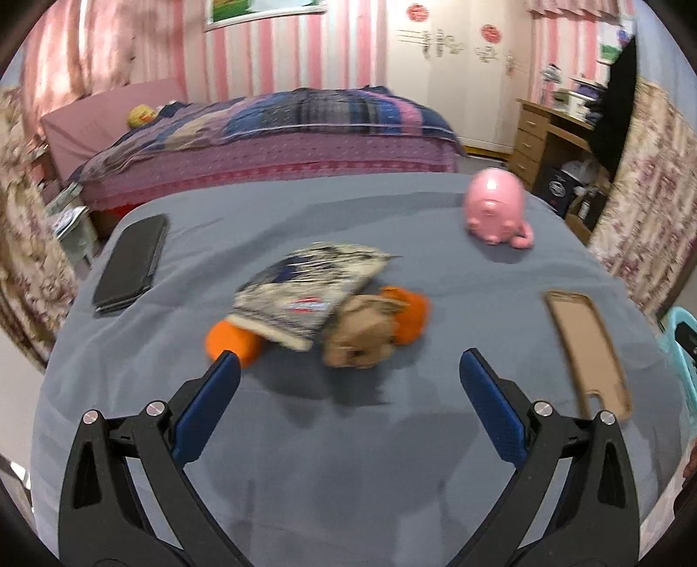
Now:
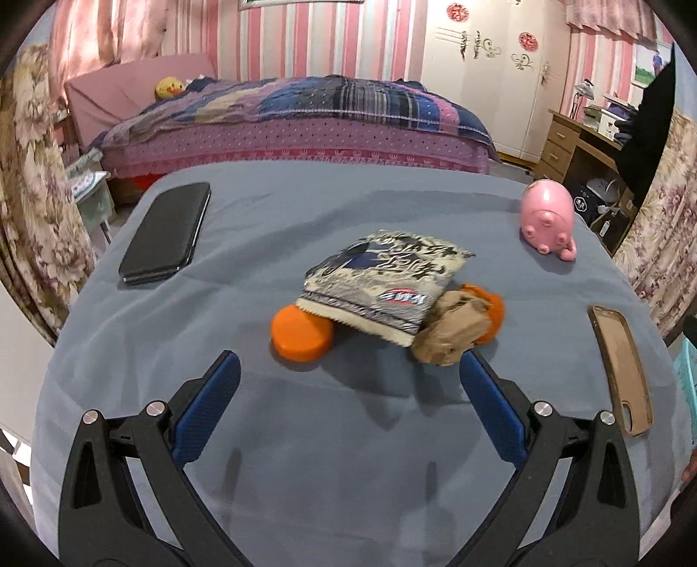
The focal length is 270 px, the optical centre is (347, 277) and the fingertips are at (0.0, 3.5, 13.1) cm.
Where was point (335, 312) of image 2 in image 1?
[253, 324]
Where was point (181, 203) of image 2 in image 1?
[142, 236]
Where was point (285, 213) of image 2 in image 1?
[229, 236]
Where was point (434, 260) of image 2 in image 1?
[348, 266]
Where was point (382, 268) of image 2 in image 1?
[298, 279]
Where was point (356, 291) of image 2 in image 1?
[271, 303]
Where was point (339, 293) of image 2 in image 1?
[258, 306]
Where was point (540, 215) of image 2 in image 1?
[482, 205]
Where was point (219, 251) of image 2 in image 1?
[171, 276]
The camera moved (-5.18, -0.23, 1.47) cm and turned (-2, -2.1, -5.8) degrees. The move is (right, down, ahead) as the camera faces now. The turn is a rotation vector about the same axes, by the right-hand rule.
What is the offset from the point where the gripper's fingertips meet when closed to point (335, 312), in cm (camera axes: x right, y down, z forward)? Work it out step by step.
Same point in image 1: (253, 324)
Lens distortion: too large to triangulate
Depth by eye ≈ 15.9 cm
Right of the camera = (x - centre x) × depth / focal length = (335 - 347) × 15.9 / 270 = -0.7 cm
Down from the camera = (y - centre y) × depth / focal length = (312 - 277) × 15.9 / 270 = 2.1 cm
From the fingertips = (right, down, depth) - fingertips = (-0.7, 2.1, 15.9) - (0.0, 3.5, 13.1) = (-0.7, -1.4, 2.8) cm
If I closed now, would that point be between the fingertips? no
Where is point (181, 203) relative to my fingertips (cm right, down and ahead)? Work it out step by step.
Same point in image 1: (142, 236)
Lens distortion: too large to triangulate
Depth by eye ≈ 25.8 cm
Right of the camera ≈ -19.1 cm
Down from the camera ≈ -8.4 cm
From the fingertips = (right, down, depth) - fingertips = (-19.1, -8.4, 25.8) - (0.0, 3.5, 13.1) = (-19.1, -11.9, 12.7) cm
If I closed now, would that point be between the fingertips? no
